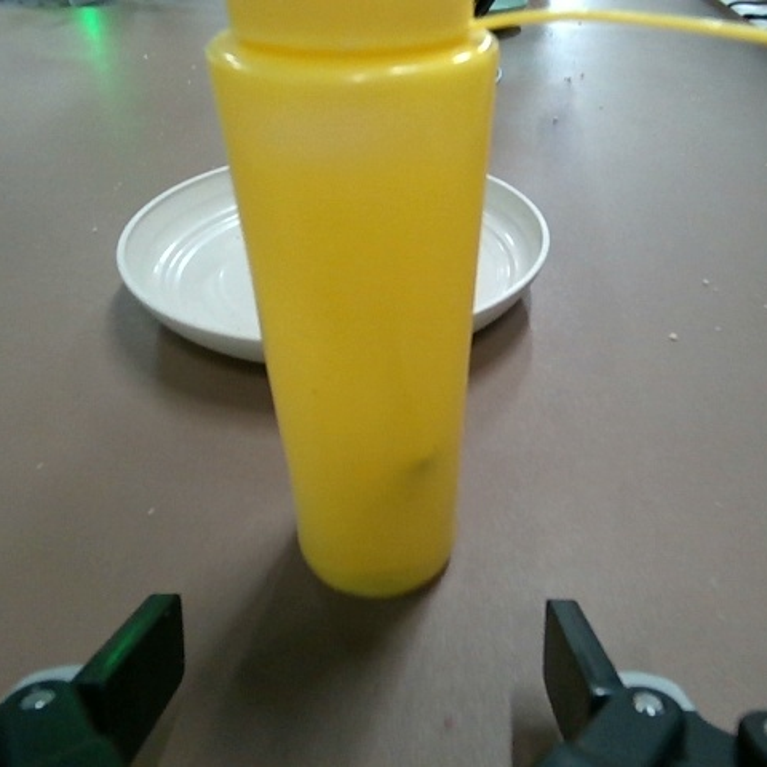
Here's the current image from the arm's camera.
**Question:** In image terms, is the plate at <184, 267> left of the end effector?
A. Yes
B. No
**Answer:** A

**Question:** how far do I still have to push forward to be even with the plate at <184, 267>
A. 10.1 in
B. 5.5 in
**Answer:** B

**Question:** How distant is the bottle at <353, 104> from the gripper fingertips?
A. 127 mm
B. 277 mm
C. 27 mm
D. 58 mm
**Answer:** A

